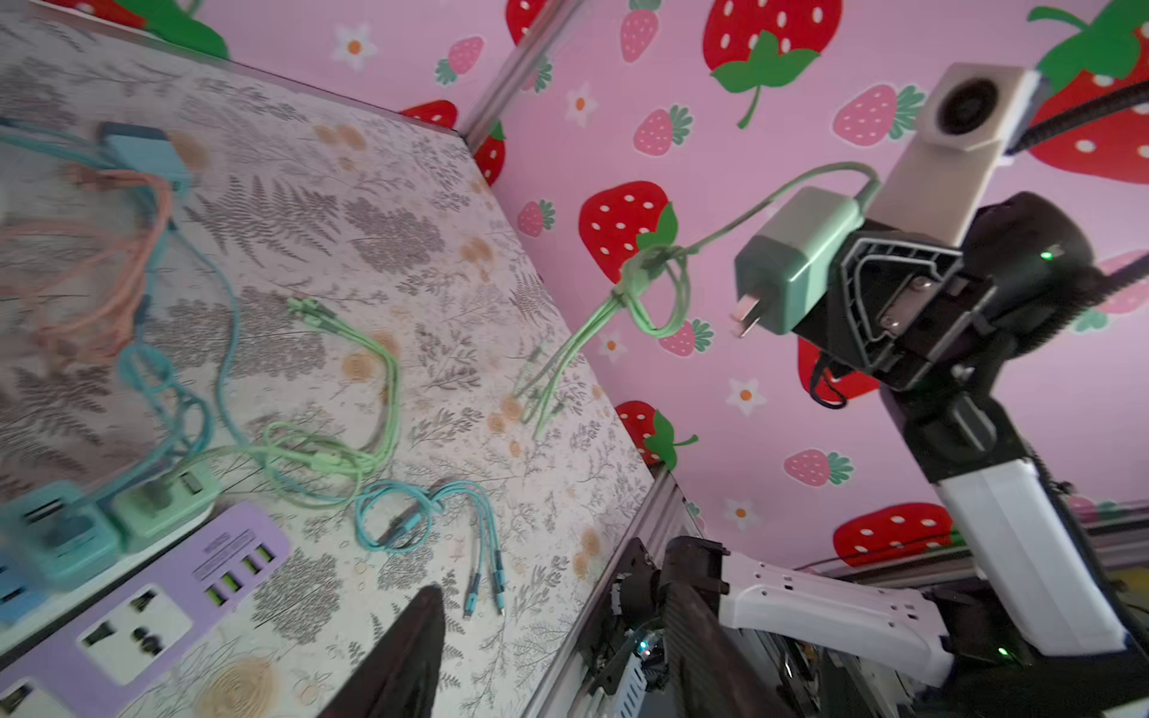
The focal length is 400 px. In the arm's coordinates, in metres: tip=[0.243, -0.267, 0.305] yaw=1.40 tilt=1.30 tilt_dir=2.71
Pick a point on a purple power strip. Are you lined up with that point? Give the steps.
Purple power strip: pixel (241, 544)
Where the gripper would land, going straight down: (234, 706)
Error right in the image ≈ -0.038 m
Error up in the image ≈ 0.076 m
Image right, in the arm's axes = (cos(yaw), sin(yaw)) = (cos(1.40), sin(1.40)) = (0.170, 0.985)
Image up, in the arm's axes = (-sin(yaw), cos(yaw)) = (-0.985, 0.170)
Move = error right * image right + error up * image up = -0.038 * (0.170, 0.985) + 0.076 * (-0.985, 0.170) = (-0.081, -0.025) m
Goal = tip + move = (0.243, -0.267) + (-0.081, -0.025) = (0.162, -0.292) m
Distance to move = sqrt((-0.081)^2 + (-0.025)^2) = 0.085 m
Lined up (within 0.02 m)? 0.085 >= 0.02, so no
